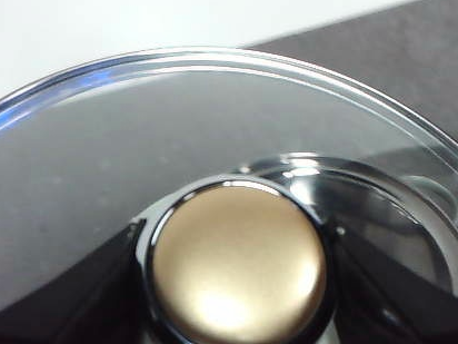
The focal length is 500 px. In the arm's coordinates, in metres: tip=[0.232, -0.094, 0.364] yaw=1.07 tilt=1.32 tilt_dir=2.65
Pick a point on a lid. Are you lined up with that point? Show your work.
Lid: at (50, 172)
Going straight down, the gripper lands at: (235, 233)
Offset right in the image ≈ -0.071 m
Offset up in the image ≈ 0.055 m
Image right, in the arm's axes = (cos(yaw), sin(yaw)) = (cos(1.07), sin(1.07)) = (0.480, 0.877)
Image up, in the arm's axes = (-sin(yaw), cos(yaw)) = (-0.877, 0.480)
Move = offset right · image right + offset up · image up = -0.071 · (0.480, 0.877) + 0.055 · (-0.877, 0.480) = (-0.082, -0.036) m
New position = tip + move = (0.232, -0.094) + (-0.082, -0.036) = (0.150, -0.130) m
Distance to move = √((-0.082)² + (-0.036)²) = 0.090 m
Lined up (within 0.02 m)? 0.090 ≥ 0.02, so no
